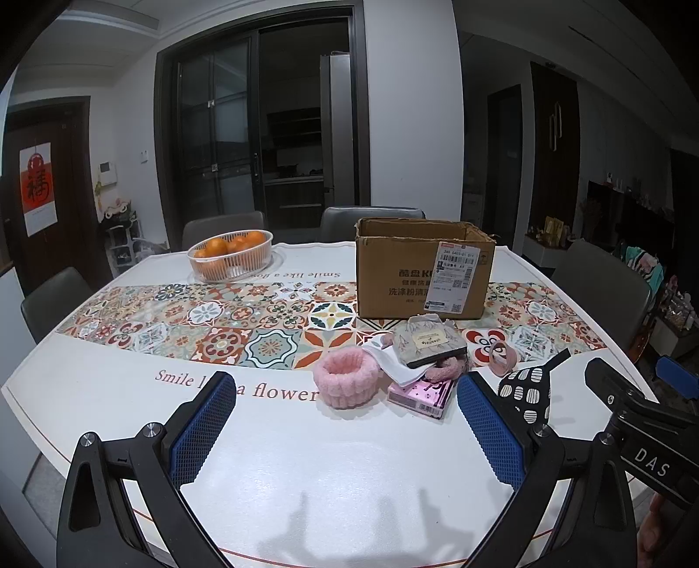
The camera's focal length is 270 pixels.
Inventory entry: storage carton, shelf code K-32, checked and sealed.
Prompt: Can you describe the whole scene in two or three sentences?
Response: A white table with a colourful tile-patterned band stands in a dimly lit home, with dark chairs around it. On it are a white basket of orange fruit, a brown cardboard box, and a group of small things including a fluffy pink band and a pink box. Black gripper jaws with blue pads reach in from the bottom, and dark-framed sliding doors stand behind the table.

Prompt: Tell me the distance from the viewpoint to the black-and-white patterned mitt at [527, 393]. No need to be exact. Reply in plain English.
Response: In camera coordinates, the black-and-white patterned mitt at [527, 393] has a depth of 0.24 metres.

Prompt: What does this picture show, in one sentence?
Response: A dining table holds a basket of oranges, a cardboard box and a cluster of small items, with black and blue gripper jaws in the foreground.

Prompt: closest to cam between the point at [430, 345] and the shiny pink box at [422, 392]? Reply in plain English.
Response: Between the point at [430, 345] and the shiny pink box at [422, 392], the one that comes first in depth is the shiny pink box.

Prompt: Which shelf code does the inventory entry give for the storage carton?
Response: Shelf code K-32

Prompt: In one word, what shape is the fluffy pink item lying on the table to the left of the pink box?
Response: Ring

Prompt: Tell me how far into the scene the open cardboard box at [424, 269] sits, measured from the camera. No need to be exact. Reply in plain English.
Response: From where the picture was taken, the open cardboard box at [424, 269] is about 0.43 metres away.

